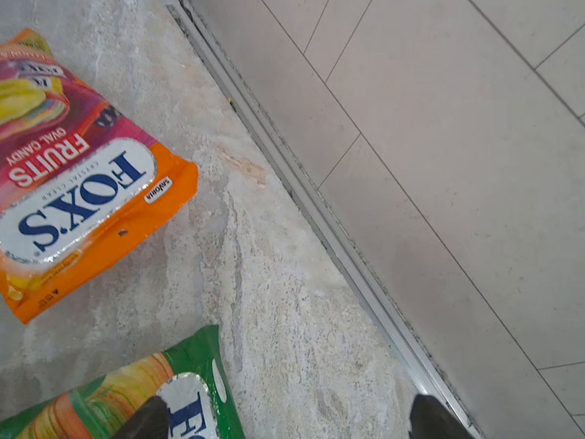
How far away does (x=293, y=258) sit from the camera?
10.75 inches

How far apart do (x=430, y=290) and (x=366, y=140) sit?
0.463 feet

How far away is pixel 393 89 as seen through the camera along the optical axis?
0.269 metres

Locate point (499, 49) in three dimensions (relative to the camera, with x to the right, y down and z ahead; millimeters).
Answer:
(128, -97, 204)

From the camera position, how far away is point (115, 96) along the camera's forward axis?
0.911 ft

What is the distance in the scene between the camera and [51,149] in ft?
0.648

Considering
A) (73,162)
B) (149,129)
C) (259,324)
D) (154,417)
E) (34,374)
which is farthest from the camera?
(149,129)

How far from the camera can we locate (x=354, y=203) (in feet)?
1.130

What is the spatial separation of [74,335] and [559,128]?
1.003 ft

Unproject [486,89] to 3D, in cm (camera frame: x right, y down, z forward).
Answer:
(12.7, -7.9, 21.6)

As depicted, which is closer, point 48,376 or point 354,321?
point 48,376

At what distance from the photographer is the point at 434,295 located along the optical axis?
0.972 feet

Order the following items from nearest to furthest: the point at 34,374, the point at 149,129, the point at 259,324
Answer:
the point at 34,374 → the point at 259,324 → the point at 149,129

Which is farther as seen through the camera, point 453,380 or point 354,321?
point 453,380

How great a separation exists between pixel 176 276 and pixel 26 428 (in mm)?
105

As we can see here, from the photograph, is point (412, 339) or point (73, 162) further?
point (412, 339)

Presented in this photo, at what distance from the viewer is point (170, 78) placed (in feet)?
1.016

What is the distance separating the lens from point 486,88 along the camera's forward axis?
0.708 feet

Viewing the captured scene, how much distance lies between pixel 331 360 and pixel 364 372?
1.13 inches

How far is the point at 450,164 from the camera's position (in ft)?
0.826

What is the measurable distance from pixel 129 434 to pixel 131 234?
5.92 inches

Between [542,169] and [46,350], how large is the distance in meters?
0.310

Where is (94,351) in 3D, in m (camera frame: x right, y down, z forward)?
(-0.117, 0.073, 0.193)
